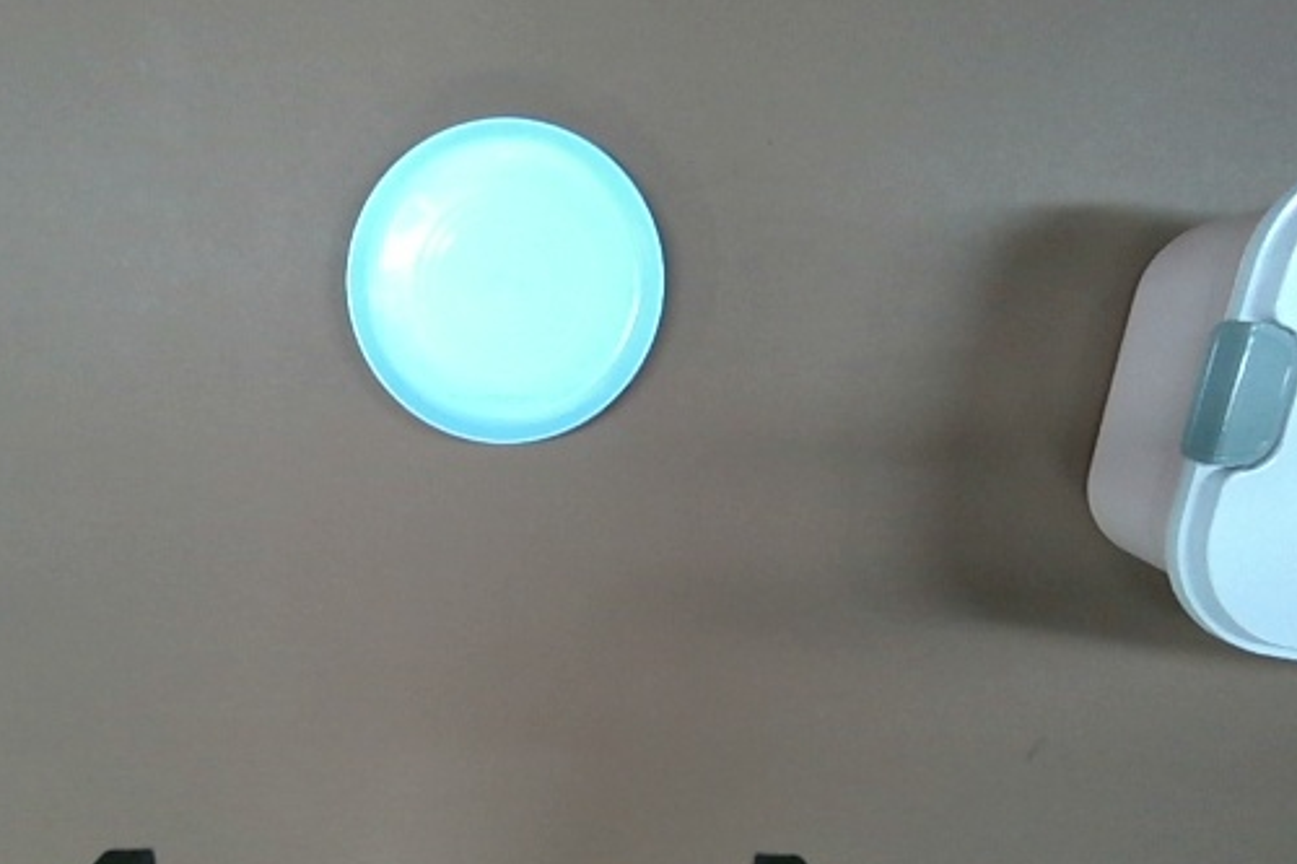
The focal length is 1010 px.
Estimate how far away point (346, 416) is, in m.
0.62
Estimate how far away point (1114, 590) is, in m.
0.63
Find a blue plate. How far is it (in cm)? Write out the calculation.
Pixel: (504, 258)
Edges: (505, 120), (505, 442)
Size in pixels = 442 − 120 = 322 px
True size ≈ 18.3 cm
Depth = focal length × true size ÷ size in pixels = 1010 × 18.3 ÷ 322 = 57.4 cm
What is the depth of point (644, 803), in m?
0.67
